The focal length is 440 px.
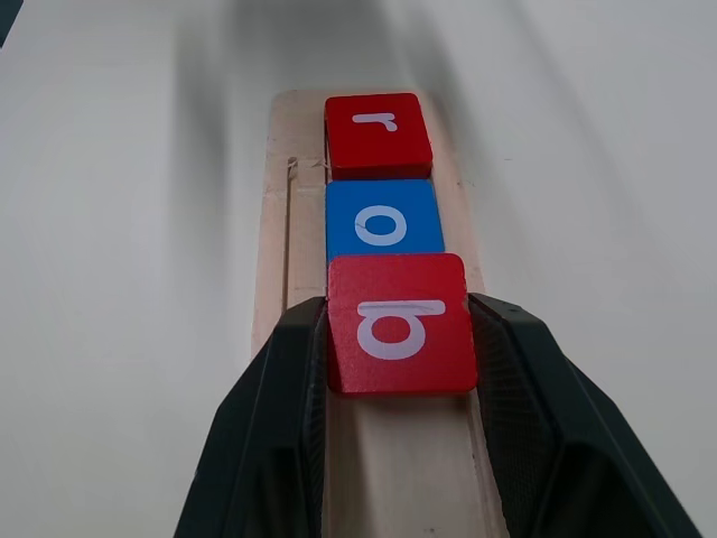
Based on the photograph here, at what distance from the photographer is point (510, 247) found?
0.130 metres

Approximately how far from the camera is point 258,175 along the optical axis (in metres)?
0.140

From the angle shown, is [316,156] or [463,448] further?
[316,156]

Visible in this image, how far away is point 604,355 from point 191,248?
117 millimetres

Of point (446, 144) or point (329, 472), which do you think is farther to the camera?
point (446, 144)

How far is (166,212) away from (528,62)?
0.477 feet

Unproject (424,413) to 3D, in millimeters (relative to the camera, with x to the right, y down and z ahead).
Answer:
(15, 32, 98)

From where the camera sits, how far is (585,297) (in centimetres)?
12.4

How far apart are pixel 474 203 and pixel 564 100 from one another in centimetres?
6.4

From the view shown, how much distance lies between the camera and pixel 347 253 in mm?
114

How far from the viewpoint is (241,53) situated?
170 mm

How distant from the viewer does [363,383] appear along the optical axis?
0.086 meters

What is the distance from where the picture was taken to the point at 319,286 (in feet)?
0.377

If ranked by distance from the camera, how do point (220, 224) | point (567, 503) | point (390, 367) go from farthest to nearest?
point (220, 224) → point (390, 367) → point (567, 503)

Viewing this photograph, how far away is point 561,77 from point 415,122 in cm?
7.5

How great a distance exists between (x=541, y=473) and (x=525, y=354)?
0.68 inches

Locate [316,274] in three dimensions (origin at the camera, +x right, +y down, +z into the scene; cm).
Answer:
(-1.0, 0.1, 11.6)

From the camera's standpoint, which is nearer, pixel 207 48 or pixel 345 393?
pixel 345 393

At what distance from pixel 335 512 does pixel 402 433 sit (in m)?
0.021

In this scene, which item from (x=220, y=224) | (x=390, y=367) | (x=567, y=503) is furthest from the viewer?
(x=220, y=224)

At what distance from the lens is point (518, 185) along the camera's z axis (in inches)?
5.57

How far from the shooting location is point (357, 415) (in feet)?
0.316

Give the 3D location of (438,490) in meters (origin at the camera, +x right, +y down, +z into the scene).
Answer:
(0.018, 0.047, 0.093)
